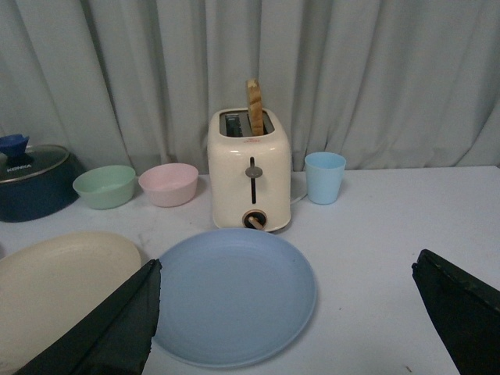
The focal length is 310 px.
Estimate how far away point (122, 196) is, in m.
0.619
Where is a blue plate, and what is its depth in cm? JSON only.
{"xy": [238, 291], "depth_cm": 42.4}
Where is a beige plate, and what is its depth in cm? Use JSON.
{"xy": [56, 279], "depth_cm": 44.9}
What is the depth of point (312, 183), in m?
0.594
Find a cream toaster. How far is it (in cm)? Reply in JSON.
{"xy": [248, 164], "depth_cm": 45.0}
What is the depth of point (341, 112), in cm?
63.6
